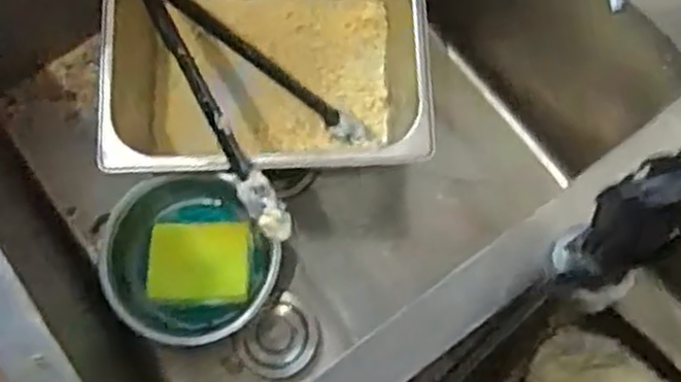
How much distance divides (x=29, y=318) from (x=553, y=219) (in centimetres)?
37.1

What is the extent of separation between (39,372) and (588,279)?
0.36 meters

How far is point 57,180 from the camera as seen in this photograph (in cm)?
90.2

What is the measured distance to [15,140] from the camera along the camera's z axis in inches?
35.97

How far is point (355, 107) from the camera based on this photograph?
3.012ft

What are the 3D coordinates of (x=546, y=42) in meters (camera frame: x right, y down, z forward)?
(0.235, -0.170, 0.889)

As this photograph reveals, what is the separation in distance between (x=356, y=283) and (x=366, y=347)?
0.41 m

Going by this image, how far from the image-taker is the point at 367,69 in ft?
3.04

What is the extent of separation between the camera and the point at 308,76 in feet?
3.06

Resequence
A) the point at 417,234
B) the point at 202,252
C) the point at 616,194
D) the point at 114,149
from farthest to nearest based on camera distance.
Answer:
the point at 417,234 → the point at 202,252 → the point at 114,149 → the point at 616,194

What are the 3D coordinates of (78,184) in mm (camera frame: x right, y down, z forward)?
(-305, -7, 898)

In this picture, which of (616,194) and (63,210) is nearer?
(616,194)

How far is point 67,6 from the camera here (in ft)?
2.89

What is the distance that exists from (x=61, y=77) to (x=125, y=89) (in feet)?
0.46

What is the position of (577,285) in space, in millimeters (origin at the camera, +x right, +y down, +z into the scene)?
(142, 57, 476)

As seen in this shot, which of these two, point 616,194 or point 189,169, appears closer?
point 616,194

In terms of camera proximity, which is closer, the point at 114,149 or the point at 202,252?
the point at 114,149

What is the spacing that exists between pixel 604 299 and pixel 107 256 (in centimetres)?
55.1

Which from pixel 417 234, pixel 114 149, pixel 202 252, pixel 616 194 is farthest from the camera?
pixel 417 234

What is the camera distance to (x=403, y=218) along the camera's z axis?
93.8cm

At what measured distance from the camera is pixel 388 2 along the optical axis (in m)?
0.91

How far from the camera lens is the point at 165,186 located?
0.85 meters

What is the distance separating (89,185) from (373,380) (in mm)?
502
